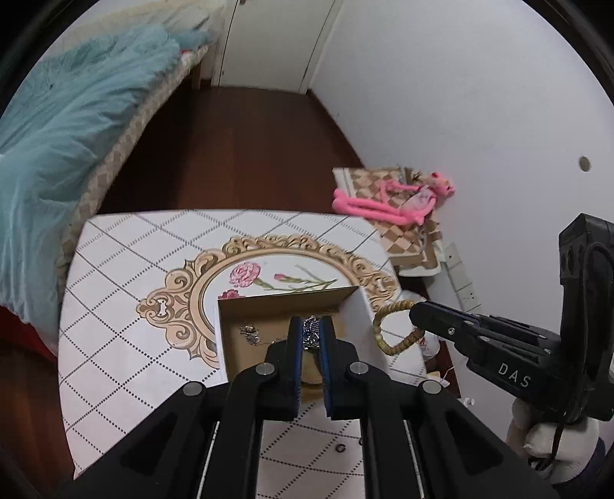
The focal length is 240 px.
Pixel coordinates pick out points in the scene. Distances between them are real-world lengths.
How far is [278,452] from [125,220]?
0.417 metres

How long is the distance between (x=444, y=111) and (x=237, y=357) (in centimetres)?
108.4

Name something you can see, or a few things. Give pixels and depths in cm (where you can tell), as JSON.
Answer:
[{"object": "open cardboard box", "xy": [276, 307], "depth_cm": 28.4}, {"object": "silver chain", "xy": [312, 333]}]

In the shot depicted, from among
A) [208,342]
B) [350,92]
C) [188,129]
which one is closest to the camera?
[208,342]

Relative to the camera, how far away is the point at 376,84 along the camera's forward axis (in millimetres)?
1069

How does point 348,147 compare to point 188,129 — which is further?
point 348,147

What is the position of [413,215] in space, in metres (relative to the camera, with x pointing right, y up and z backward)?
(0.365, 0.159, -0.759)

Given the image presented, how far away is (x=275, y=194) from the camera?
3.548ft

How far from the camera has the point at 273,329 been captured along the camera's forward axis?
0.302m

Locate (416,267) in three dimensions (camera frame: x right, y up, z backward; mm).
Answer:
(396, -27, -807)

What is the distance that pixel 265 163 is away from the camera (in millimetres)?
1181

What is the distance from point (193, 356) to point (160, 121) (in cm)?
160.5

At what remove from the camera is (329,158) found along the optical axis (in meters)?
1.391

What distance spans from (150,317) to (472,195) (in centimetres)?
96.9

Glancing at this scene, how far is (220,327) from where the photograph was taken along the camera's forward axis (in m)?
0.219

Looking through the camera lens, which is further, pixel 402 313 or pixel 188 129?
pixel 188 129

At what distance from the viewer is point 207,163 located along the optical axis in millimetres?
1052

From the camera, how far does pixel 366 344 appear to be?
0.285 metres
